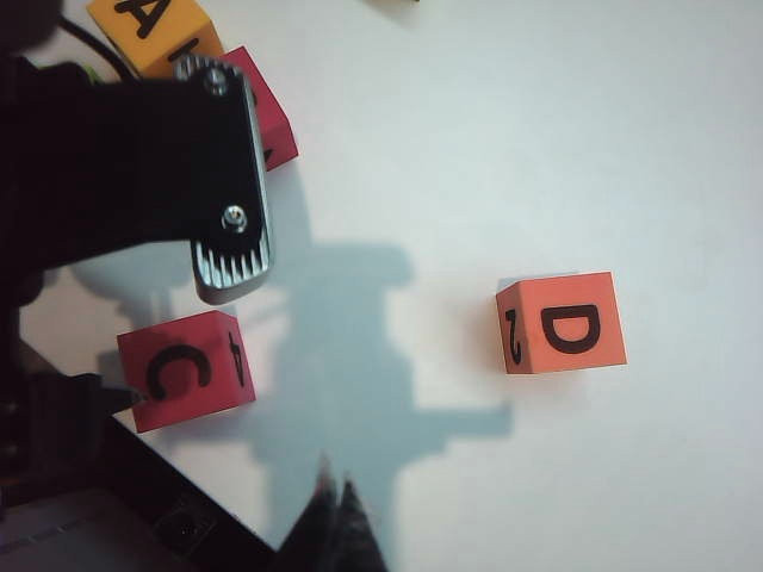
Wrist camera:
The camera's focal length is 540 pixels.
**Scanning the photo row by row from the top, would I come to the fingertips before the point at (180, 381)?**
no

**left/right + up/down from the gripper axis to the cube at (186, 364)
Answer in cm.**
left by 9.7 cm and down by 9.7 cm

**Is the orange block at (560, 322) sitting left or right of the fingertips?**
right

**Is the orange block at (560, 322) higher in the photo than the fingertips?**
yes

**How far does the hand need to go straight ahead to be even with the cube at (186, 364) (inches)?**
5.9 in

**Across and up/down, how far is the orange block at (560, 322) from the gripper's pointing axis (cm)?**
right by 9.7 cm and down by 8.7 cm

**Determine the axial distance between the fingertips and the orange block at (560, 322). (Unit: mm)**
176 mm

